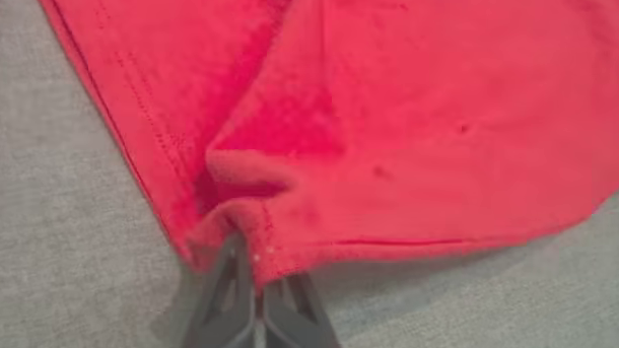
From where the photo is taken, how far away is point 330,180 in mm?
173

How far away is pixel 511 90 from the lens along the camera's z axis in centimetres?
24.2

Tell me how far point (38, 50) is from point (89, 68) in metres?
0.02

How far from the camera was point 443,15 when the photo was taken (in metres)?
0.25

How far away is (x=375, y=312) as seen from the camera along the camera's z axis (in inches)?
7.12

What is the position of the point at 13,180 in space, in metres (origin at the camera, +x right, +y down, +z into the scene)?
(-0.093, 0.002, 0.149)

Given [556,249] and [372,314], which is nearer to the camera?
[372,314]

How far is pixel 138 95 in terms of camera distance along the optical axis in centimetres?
17.5

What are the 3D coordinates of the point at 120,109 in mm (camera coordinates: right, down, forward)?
(-66, -22, 170)

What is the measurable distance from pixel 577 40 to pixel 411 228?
0.578 feet

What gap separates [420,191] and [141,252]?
3.96 inches

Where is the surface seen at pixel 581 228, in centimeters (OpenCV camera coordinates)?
(12.3, 2.5, 23.8)

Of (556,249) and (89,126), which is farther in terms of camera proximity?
(556,249)

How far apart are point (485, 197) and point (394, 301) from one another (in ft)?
0.18

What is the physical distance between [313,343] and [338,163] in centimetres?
11.3

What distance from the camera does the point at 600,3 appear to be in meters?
0.30

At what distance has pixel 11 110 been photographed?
158 millimetres

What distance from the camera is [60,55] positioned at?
0.565 feet

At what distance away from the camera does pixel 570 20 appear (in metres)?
0.29

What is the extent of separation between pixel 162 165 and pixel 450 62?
140mm

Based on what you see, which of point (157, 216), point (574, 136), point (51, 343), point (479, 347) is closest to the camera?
point (51, 343)

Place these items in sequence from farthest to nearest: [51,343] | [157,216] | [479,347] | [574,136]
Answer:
[574,136] → [479,347] → [157,216] → [51,343]

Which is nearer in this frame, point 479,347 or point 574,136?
point 479,347
